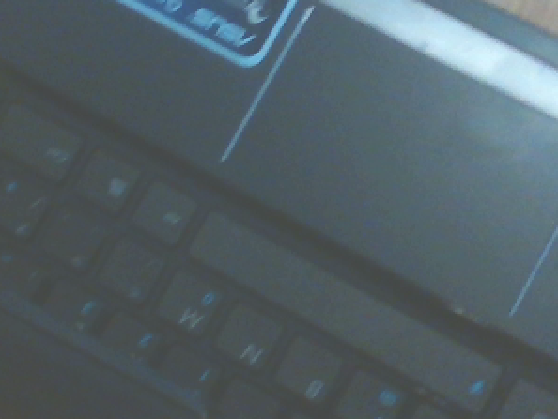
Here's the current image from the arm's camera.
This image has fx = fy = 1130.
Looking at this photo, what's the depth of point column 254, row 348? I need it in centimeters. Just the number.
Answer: 29.6
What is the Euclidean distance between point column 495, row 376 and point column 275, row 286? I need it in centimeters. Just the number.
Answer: 6.0
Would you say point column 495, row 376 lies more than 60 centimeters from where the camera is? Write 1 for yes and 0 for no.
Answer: 0
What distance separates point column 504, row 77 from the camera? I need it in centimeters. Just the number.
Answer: 30.4
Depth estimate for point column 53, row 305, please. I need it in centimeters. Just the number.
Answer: 29.9
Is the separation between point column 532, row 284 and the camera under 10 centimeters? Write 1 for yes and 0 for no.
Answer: 0
